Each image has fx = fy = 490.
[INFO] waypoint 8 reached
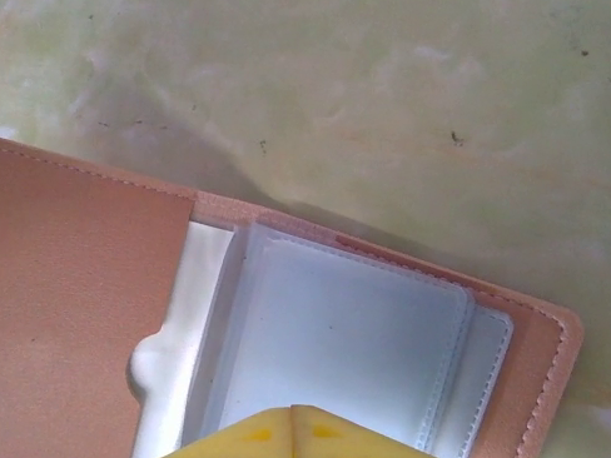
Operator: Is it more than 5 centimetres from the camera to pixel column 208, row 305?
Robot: yes
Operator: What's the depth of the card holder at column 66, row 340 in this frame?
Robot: 13.2 centimetres.
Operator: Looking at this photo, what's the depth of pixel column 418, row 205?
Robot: The camera is 12.1 centimetres from pixel column 418, row 205.
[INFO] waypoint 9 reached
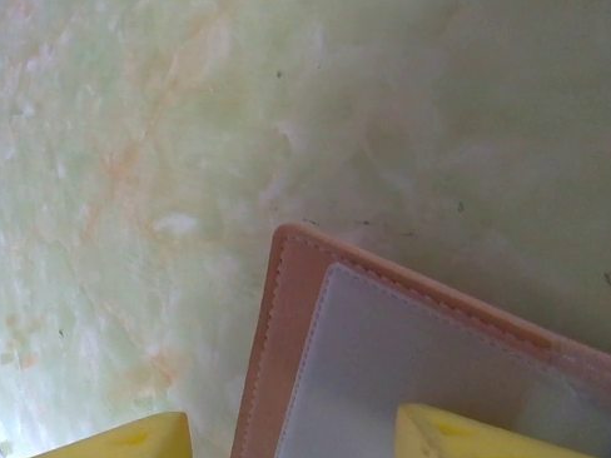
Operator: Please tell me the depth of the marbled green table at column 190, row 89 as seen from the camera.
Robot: It's about 15.9 centimetres away.
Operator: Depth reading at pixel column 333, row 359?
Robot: Roughly 11.9 centimetres.
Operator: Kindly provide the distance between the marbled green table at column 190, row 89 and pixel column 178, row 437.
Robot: approx 11.3 centimetres
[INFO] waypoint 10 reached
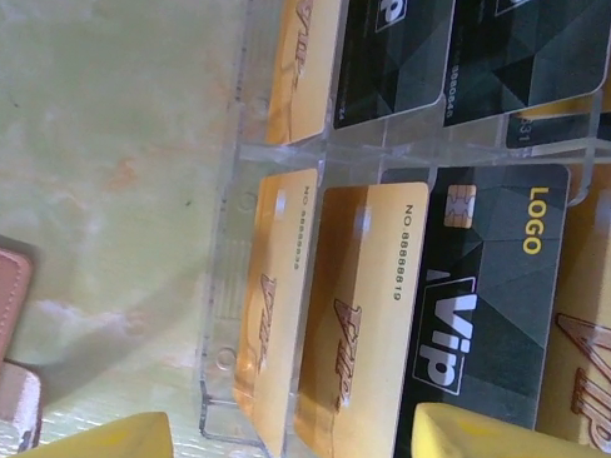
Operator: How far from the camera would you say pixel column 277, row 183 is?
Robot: The camera is 17.0 centimetres from pixel column 277, row 183.
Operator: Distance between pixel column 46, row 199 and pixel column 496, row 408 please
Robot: They're about 16.6 centimetres apart.
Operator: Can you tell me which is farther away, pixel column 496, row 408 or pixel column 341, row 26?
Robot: Pixel column 341, row 26 is more distant.
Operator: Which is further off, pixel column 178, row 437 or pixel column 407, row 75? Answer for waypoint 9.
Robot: I think pixel column 407, row 75.
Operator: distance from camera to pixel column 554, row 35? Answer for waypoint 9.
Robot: Estimated at 8.5 centimetres.
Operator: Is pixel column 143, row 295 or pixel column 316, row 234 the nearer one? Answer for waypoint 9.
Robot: Pretty sure it's pixel column 316, row 234.
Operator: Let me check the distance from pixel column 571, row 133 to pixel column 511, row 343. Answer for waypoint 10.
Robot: Just about 4.9 centimetres.
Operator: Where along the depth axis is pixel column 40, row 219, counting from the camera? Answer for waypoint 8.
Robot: I'd say 12.7 centimetres.
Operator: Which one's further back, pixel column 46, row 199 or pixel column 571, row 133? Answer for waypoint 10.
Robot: Pixel column 46, row 199 lies farther out.
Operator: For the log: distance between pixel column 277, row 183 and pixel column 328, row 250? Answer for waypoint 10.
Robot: I'd say 3.0 centimetres.
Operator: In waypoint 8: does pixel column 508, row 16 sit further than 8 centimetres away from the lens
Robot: yes
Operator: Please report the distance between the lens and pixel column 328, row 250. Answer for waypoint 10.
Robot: About 16.2 centimetres.
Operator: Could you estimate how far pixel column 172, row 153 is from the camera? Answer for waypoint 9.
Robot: Roughly 17.0 centimetres.
